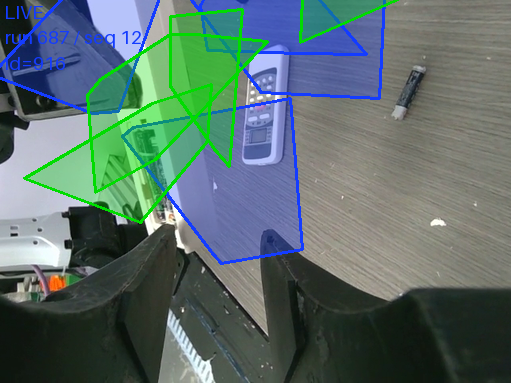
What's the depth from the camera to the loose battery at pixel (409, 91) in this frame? 0.271 meters
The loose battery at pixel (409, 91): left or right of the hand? Right
